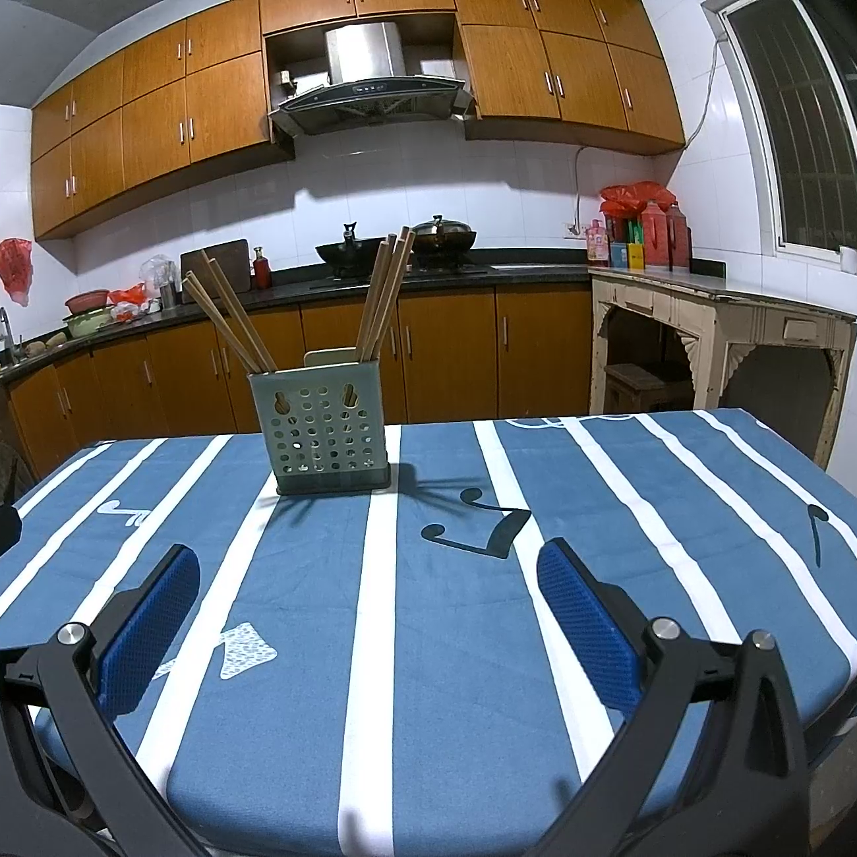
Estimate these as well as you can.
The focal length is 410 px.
The holder — how wide is it in reality in centimeters? Number only.
12.6
Need to know the nearer one: the striped cloth or the chopstick near column 196, row 290.
striped cloth
What is the distance between the camera and the holder in centimeters? Number only.
40.9
